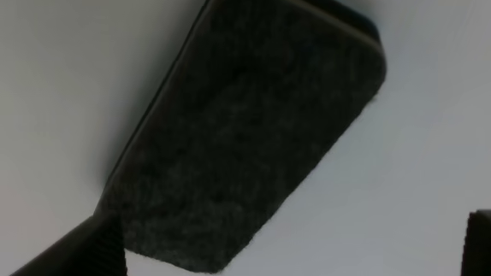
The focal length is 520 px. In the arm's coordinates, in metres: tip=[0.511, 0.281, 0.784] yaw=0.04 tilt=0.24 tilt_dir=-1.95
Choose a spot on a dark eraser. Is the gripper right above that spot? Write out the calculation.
Dark eraser: pixel (276, 67)
Where the gripper would land: (301, 131)
Offset right in the image ≈ -0.007 m
Offset up in the image ≈ 0.021 m
Image right, in the arm's axes = (cos(yaw), sin(yaw)) = (cos(0.04), sin(0.04)) = (0.999, 0.040)
Image up, in the arm's axes = (-sin(yaw), cos(yaw)) = (-0.040, 0.999)
Move = offset right × image right + offset up × image up = -0.007 × (0.999, 0.040) + 0.021 × (-0.040, 0.999) = (-0.008, 0.021) m
Target = tip + move = (0.511, 0.281) + (-0.008, 0.021) = (0.503, 0.302) m
Distance to move = √((-0.008)² + 0.021²) = 0.022 m
Lined up (within 0.02 m)? 0.022 ≥ 0.02, so no
